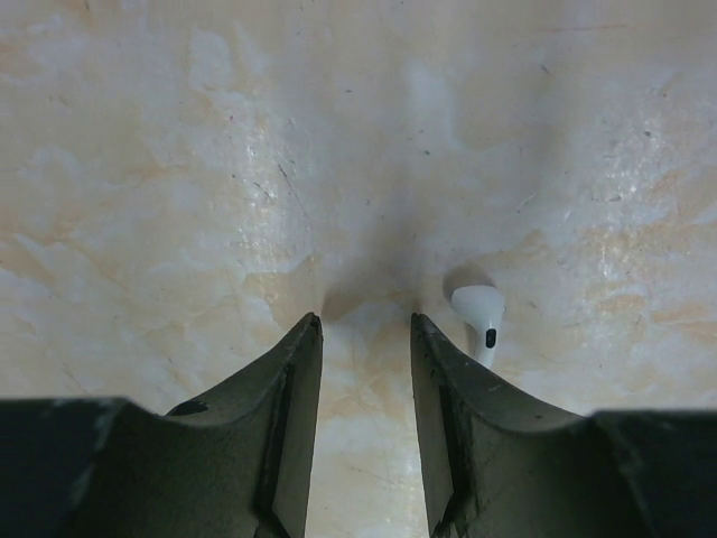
Prompt: Could you work out how far sideways the hand must move to line up with the white earbud?
Response: right: 0.036 m

Prompt: Looking at this photo, what's the depth of the white earbud?
Response: 0.142 m

